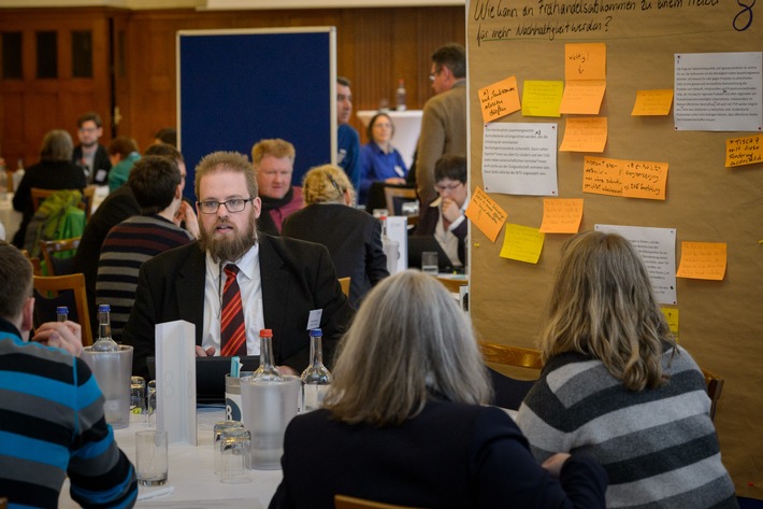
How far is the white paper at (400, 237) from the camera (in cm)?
546.5
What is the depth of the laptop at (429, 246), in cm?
563.3
